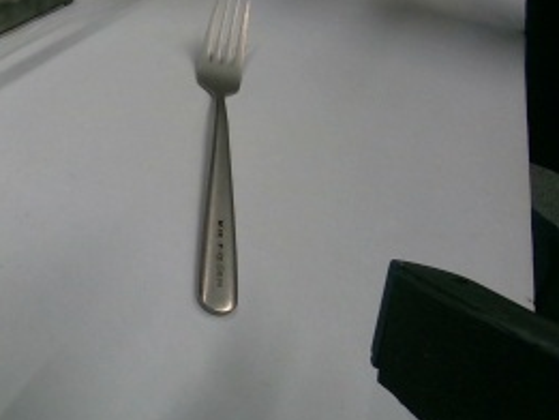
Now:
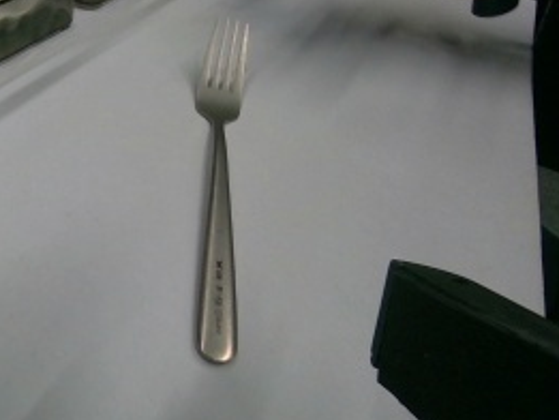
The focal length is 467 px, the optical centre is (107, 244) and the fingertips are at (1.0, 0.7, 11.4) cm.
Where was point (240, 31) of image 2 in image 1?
[242, 6]
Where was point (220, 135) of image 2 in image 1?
[221, 107]
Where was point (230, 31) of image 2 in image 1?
[232, 5]
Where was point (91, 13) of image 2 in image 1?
out of view
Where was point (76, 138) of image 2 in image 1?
[79, 106]
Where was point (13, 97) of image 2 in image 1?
[18, 67]
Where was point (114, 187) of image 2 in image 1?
[117, 153]
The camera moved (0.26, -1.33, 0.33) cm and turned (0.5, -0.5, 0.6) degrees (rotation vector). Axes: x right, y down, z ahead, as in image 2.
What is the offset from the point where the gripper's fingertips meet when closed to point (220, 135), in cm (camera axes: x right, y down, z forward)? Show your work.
In image 1: (221, 107)
Lens distortion: small
Without the rotation = (221, 107) rotated by (-0.5, 0.5, -0.6) degrees = (224, 110)
Disparity in y = 110 − 135 = -25 px
Pixels from centre = 110 − 244 = -134 px
Depth = (focal length × move down − pixels from centre × move ahead) / disparity = (467 × (-1.33) − (-134) × 0.33) / (-25) = (-621.11 − (-44.22)) / (-25) = -576.89 / (-25) = 23.1 cm
Right of the camera = (x − centre x) × depth / focal length = (220 − 107) × 23.1 / 467 = 5.6 cm
Down from the camera = (y − centre y) × depth / focal length = (135 − 244) × 23.1 / 467 = -5.4 cm
From the fingertips = (right, down, depth) − fingertips = (5.6, -5.4, 23.1) − (1.0, 0.7, 11.4) = (4.6, -6.1, 11.7) cm
Between the fingers? no
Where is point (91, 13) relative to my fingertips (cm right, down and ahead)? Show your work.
In image 1: out of view, so can't triangulate
Depth by eye ≈ 29.4 cm
Right of the camera = (x − centre x) × depth / focal length = (91 − 107) × 29.4 / 467 = -1.0 cm
Down from the camera = (y − centre y) × depth / focal length = (13 − 244) × 29.4 / 467 = -14.5 cm
From the fingertips = (right, down, depth) − fingertips = (-1.0, -14.5, 29.4) − (1.0, 0.7, 11.4) = (-2.0, -15.2, 18.0) cm
Between the fingers? no
